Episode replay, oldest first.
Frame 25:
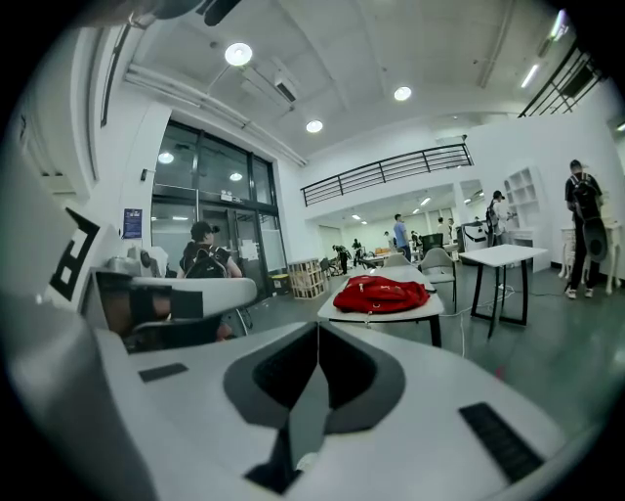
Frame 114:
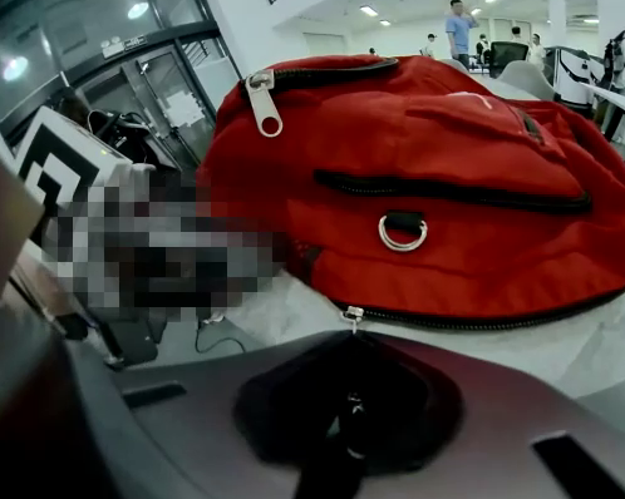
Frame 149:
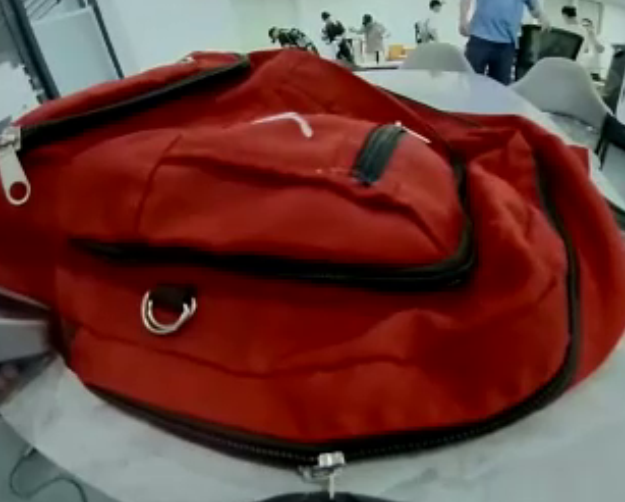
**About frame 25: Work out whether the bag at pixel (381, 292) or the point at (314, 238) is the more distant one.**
the point at (314, 238)

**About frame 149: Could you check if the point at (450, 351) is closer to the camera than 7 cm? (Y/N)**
N

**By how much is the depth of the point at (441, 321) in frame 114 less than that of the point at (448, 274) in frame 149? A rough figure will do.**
5 cm

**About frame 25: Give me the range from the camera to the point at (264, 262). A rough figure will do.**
385 cm

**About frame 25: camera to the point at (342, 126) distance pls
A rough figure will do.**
400 cm

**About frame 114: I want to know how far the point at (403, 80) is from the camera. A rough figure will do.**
14 cm

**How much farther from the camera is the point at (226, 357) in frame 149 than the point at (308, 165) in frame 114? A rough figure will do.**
2 cm

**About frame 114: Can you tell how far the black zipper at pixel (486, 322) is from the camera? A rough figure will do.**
7 cm

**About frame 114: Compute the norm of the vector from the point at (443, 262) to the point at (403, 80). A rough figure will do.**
19 cm

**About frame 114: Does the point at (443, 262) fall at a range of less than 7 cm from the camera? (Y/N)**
N

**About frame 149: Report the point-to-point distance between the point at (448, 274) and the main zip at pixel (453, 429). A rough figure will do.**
7 cm

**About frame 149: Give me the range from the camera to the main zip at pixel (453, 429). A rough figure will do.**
9 cm

